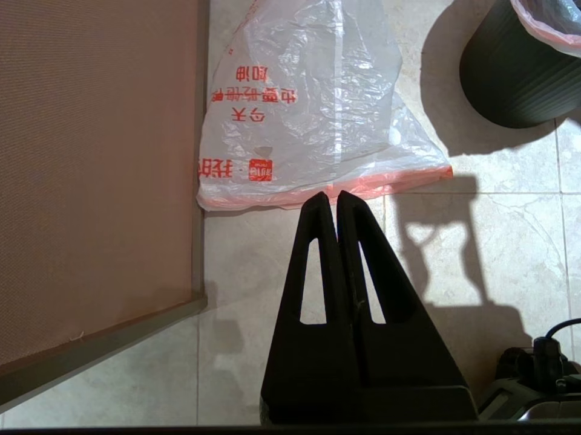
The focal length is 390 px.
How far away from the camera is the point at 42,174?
257 mm

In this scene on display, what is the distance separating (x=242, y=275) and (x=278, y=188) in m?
0.160

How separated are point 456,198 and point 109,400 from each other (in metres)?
0.655

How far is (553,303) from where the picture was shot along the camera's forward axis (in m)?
0.647

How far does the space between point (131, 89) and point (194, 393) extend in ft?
1.548

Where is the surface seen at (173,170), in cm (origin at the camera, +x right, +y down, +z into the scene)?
(-15.3, -6.1, 51.9)

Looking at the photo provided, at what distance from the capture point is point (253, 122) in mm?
578

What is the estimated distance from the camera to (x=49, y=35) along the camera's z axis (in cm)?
26.4

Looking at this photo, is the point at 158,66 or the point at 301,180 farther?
the point at 301,180

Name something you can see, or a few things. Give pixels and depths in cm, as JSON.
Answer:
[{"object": "bin", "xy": [515, 79], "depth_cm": 54.9}]

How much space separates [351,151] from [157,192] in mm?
288

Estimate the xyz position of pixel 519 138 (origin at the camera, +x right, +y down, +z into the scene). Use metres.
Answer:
(0.397, -0.137, 0.681)

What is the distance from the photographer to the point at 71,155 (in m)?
0.289

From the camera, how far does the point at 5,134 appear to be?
225mm

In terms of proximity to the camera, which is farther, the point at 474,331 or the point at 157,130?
the point at 474,331

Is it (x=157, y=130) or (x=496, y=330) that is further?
(x=496, y=330)

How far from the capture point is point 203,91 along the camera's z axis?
662mm

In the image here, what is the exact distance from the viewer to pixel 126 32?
38.0cm
